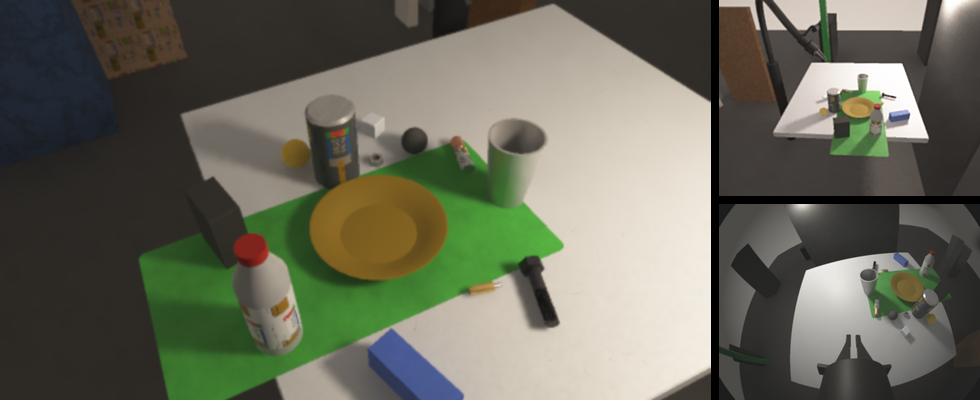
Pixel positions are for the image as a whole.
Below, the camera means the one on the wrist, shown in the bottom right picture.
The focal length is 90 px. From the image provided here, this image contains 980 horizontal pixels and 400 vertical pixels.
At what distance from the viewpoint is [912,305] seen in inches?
13.44

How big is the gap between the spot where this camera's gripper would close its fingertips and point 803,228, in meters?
0.772

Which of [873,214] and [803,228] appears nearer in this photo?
[873,214]

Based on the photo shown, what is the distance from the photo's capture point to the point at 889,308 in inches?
14.16

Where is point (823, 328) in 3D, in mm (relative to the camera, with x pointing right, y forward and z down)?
(-111, 374, 111)

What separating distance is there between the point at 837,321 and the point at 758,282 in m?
2.415

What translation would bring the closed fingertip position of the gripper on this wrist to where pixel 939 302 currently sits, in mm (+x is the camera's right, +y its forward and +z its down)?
(438, 135, -64)

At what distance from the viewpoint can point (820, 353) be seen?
32.1 centimetres

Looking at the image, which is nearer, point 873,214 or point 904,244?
point 873,214

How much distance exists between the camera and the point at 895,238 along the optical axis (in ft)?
1.969

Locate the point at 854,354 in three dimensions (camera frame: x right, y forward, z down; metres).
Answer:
(0.020, 0.299, 0.188)

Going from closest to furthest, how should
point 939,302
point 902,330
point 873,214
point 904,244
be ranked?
point 902,330 < point 939,302 < point 873,214 < point 904,244

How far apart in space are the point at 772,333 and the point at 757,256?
1793 millimetres

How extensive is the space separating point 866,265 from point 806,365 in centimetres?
59.8

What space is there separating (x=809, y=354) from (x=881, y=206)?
0.967m

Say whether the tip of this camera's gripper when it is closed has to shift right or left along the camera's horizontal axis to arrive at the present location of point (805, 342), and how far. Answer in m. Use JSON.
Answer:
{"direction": "left", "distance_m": 0.200}

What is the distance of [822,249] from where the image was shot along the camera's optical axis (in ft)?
2.217

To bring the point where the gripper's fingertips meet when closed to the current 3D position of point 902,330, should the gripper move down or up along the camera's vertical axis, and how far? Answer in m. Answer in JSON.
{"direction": "down", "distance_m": 0.035}

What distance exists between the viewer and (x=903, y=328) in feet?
0.927

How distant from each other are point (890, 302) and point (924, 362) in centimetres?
29.2

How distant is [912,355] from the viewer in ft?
0.810

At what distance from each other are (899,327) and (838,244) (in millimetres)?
718

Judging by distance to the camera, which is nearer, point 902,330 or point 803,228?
point 902,330

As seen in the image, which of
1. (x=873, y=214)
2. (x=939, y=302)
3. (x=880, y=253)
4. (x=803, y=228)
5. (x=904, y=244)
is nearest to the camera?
(x=939, y=302)

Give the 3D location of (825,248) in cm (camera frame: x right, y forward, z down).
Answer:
(-20.2, 67.0, -45.0)

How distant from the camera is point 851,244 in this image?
2.183ft

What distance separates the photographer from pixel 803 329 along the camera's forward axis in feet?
1.265
